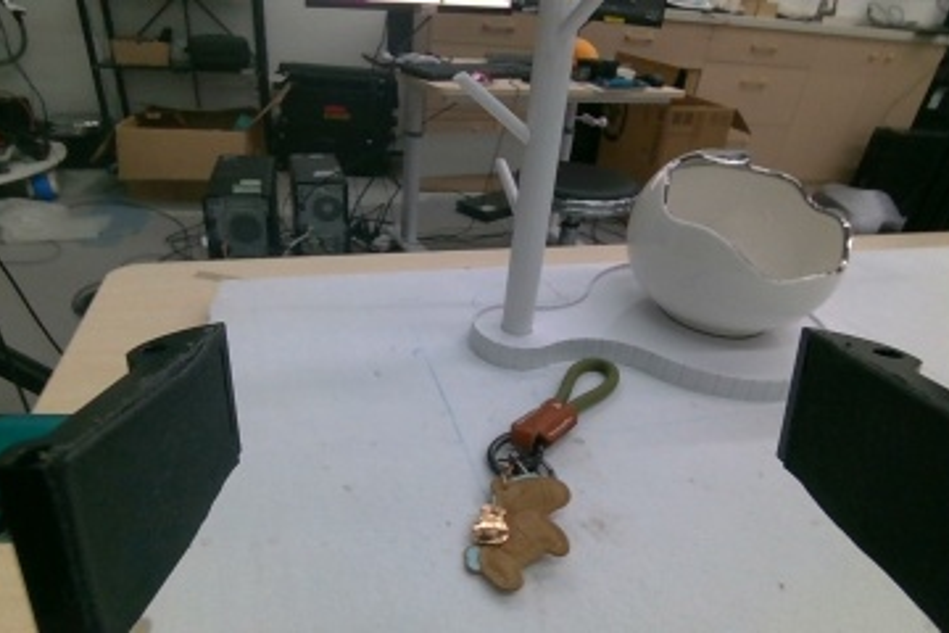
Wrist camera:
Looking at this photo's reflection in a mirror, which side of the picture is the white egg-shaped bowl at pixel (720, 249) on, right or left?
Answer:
Left
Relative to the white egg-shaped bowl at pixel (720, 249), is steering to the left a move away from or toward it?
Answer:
Away from
